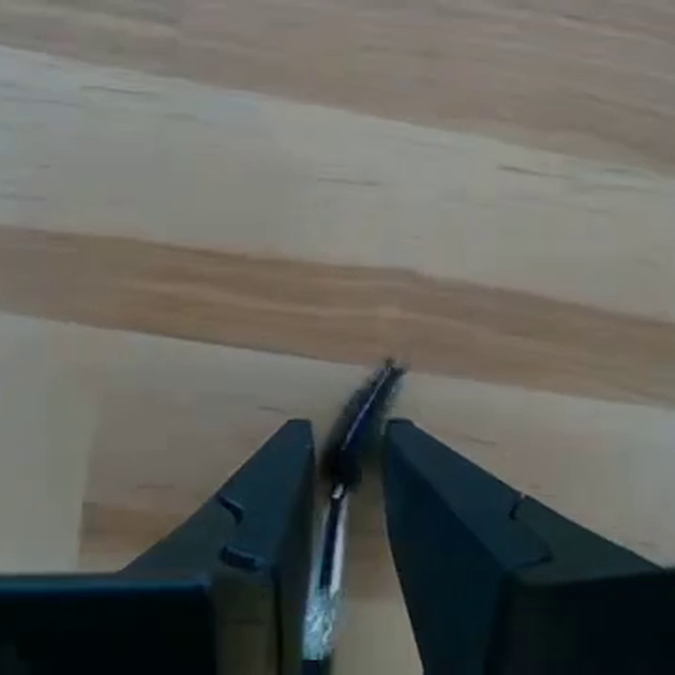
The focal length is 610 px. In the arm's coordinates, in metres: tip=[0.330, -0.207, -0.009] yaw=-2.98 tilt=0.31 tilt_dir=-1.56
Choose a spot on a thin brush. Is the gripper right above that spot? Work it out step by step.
Thin brush: at (355, 434)
Spot straight below the gripper: (358, 443)
Gap right in the image ≈ -0.001 m
Gap up in the image ≈ 0.002 m
Image right, in the arm's axes = (cos(yaw), sin(yaw)) = (cos(-2.98), sin(-2.98)) = (-0.987, -0.161)
Image up, in the arm's axes = (-sin(yaw), cos(yaw)) = (0.161, -0.987)
Move = gap right × image right + gap up × image up = -0.001 × (-0.987, -0.161) + 0.002 × (0.161, -0.987) = (0.001, -0.002) m
New position = tip + move = (0.330, -0.207) + (0.001, -0.002) = (0.331, -0.209) m
Length of the move = √(0.001² + (-0.002)²) = 0.002 m
Lined up (within 0.02 m)? 0.002 < 0.02, so yes
